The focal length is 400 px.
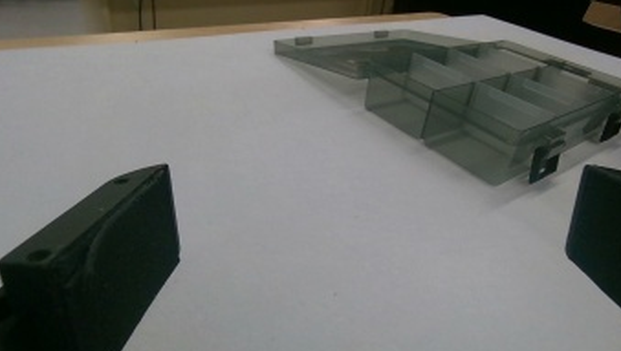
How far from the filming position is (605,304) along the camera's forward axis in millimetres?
175

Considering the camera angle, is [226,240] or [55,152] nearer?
[226,240]

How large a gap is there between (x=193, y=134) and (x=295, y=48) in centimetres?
18.5

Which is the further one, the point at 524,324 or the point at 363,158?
the point at 363,158

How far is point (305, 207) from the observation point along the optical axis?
213mm

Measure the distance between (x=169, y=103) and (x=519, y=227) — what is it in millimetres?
248

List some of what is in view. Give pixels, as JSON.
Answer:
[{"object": "box", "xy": [490, 105]}]

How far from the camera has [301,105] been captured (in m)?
0.317

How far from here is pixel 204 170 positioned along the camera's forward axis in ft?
0.758

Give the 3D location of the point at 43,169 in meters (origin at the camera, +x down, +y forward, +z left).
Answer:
(-0.004, 0.219, 0.143)

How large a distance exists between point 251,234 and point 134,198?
0.117 metres

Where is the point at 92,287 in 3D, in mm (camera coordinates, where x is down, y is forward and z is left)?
(18, 65, 35)

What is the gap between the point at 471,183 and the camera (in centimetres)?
24.6

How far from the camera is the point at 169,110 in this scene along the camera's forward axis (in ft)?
0.943

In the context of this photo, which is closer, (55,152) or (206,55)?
(55,152)

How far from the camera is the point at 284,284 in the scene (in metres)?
0.170

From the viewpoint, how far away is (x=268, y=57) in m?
0.400

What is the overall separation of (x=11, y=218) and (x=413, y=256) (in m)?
0.187
